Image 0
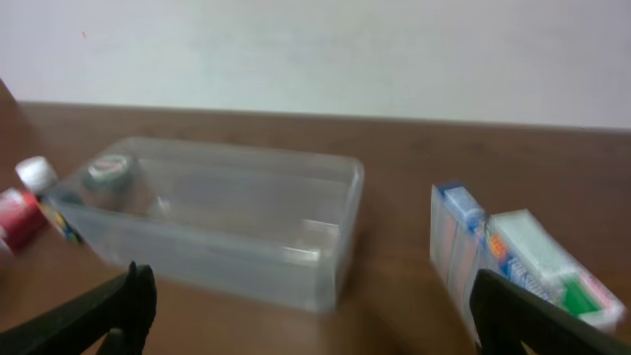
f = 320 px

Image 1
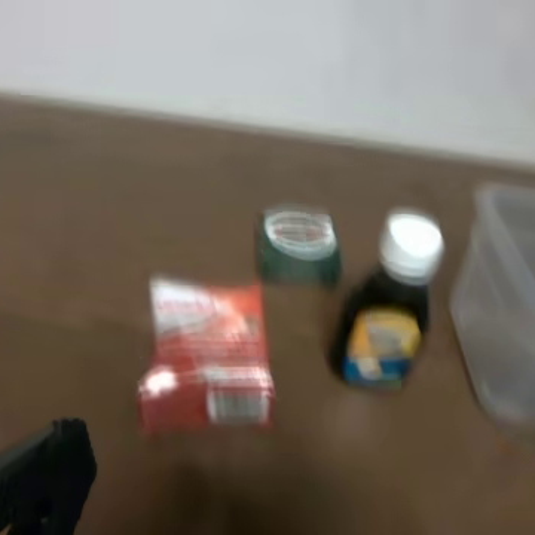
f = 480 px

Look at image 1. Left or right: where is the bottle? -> right
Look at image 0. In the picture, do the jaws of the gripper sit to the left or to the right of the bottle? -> right
